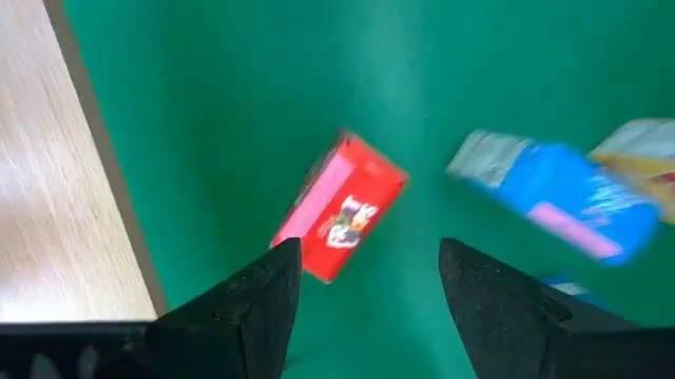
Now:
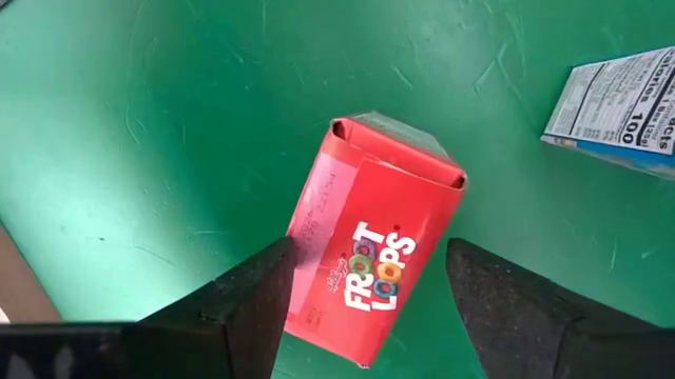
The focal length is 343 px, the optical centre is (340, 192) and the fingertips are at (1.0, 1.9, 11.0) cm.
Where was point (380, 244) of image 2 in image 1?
[357, 209]
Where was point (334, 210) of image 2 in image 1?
[334, 187]
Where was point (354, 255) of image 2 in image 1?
[340, 214]
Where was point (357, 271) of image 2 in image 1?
[339, 223]
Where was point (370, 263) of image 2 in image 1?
[348, 220]
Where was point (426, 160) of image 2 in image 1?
[389, 167]
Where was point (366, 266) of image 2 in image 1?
[345, 221]
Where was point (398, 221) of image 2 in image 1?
[370, 197]
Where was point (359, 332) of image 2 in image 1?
[330, 260]
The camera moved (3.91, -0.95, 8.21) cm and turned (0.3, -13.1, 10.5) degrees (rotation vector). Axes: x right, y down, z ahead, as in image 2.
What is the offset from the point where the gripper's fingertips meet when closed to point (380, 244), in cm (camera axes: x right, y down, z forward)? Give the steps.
Match in image 1: (357, 209)
Lens distortion: small
With the camera's turn undone = (357, 209) rotated by (-0.3, 13.1, -10.5) degrees = (441, 201)
Disparity in x = 441 − 380 = 61 px
Pixels from centre = 441 − 340 = 101 px
Depth = (focal length × move right − pixels from centre × move ahead) ÷ disparity = (343 × 3.91 − 101 × 8.21) ÷ 61 = (1341.13 − 829.21) ÷ 61 = 511.92 ÷ 61 = 8.4 cm
Right of the camera = (x − centre x) × depth ÷ focal length = (380 − 340) × 8.4 ÷ 343 = 1.0 cm
Down from the camera = (y − centre y) × depth ÷ focal length = (244 − 192) × 8.4 ÷ 343 = 1.3 cm
From the fingertips = (right, down, depth) − fingertips = (1.0, 1.3, 8.4) − (1.0, 1.9, 11.0) = (0.0, -0.6, -2.6) cm
Between the fingers? maybe
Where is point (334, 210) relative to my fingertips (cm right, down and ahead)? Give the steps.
Match in image 1: (334, 187)
Lens distortion: small
With the camera's turn undone = (334, 187) rotated by (-0.3, 13.1, -10.5) degrees = (412, 183)
Disparity in x = 412 − 334 = 78 px
Pixels from centre = 412 − 340 = 72 px
Depth = (focal length × move right − pixels from centre × move ahead) ÷ disparity = (343 × 3.91 − 72 × 8.21) ÷ 78 = (1341.13 − 591.12) ÷ 78 = 750.01 ÷ 78 = 9.6 cm
Right of the camera = (x − centre x) × depth ÷ focal length = (334 − 340) × 9.6 ÷ 343 = -0.2 cm
Down from the camera = (y − centre y) × depth ÷ focal length = (210 − 192) × 9.6 ÷ 343 = 0.5 cm
From the fingertips = (right, down, depth) − fingertips = (-0.2, 0.5, 9.6) − (1.0, 1.9, 11.0) = (-1.2, -1.4, -1.4) cm
Between the fingers? no
